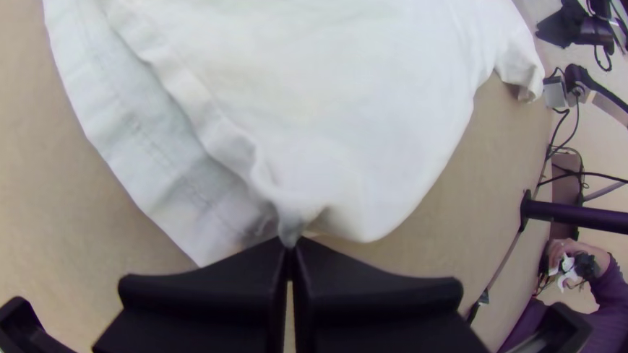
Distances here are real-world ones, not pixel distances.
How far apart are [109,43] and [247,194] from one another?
114 millimetres

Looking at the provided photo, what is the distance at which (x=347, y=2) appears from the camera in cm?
13.7

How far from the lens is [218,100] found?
0.365ft

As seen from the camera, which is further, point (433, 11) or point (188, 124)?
point (433, 11)

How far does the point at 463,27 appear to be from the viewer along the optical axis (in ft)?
0.605

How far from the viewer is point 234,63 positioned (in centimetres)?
11.3

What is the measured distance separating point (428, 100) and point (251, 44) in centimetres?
13.1

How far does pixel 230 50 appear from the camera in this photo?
0.112 metres

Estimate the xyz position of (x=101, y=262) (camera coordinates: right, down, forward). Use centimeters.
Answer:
(-11.3, 4.8, 9.2)

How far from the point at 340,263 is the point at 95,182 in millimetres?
123

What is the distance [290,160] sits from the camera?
12.8 cm

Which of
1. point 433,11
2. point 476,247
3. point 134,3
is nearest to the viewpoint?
point 134,3

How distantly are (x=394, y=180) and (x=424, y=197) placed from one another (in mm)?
38

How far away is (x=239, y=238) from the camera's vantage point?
0.116 metres

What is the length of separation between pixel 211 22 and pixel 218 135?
0.065 m

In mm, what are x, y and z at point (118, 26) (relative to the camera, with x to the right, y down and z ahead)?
(-100, -81, 83)

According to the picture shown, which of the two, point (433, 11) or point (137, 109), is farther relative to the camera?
point (433, 11)

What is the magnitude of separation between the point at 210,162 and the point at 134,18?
3.65 inches

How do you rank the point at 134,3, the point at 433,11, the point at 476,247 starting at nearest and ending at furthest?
the point at 134,3 < the point at 433,11 < the point at 476,247

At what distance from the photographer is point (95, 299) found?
89mm

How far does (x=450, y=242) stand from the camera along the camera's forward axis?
194 millimetres

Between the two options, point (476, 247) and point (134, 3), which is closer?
point (134, 3)

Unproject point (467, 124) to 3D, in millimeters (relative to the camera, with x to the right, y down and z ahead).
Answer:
(146, -48, 198)
